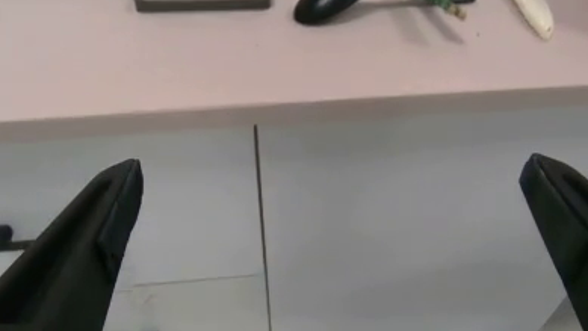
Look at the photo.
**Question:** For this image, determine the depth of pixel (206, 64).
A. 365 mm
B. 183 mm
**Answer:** A

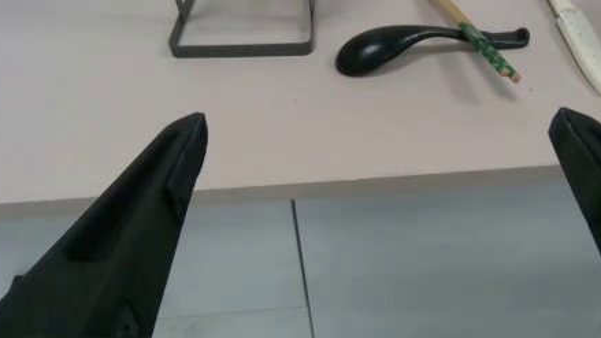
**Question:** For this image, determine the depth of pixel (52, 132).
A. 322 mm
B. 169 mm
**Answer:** A

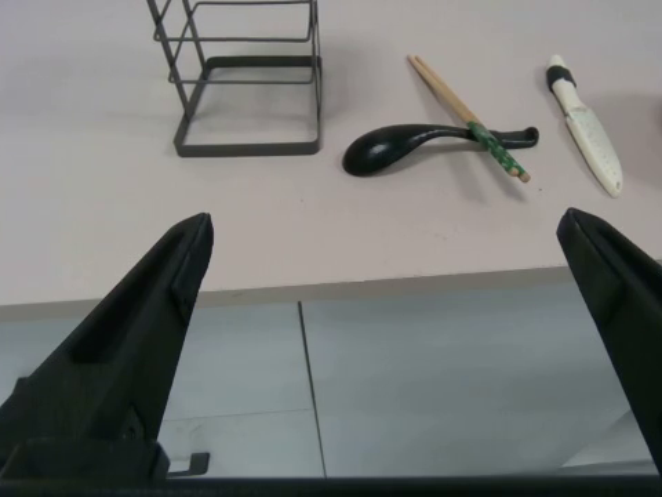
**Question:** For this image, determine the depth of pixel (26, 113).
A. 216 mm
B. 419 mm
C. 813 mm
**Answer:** B

